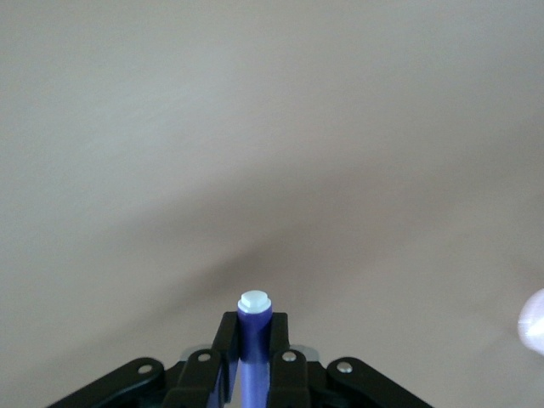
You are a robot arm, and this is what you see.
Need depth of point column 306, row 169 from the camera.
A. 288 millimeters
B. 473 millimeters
A.
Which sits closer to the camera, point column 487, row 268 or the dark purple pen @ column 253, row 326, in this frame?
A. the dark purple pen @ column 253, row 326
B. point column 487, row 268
A.
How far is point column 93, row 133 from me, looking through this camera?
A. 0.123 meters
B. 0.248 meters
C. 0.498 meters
B.
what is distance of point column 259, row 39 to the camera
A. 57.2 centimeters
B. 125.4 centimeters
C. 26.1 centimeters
C.
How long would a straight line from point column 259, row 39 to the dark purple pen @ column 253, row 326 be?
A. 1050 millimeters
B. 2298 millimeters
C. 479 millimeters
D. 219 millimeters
D.
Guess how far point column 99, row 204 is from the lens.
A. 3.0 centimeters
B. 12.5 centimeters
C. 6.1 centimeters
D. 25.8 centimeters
D.
